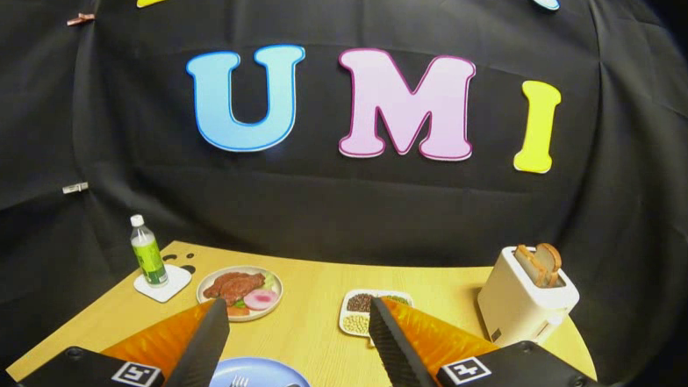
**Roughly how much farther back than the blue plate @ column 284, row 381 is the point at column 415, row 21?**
24.1 cm

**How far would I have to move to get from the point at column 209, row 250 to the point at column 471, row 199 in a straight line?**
81.6 cm

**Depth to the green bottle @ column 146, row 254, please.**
54.2 cm

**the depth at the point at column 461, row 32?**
61.0 cm

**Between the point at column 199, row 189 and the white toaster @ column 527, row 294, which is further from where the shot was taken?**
The point at column 199, row 189

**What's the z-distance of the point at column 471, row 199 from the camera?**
78.1 cm

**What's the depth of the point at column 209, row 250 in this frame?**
82.0 cm

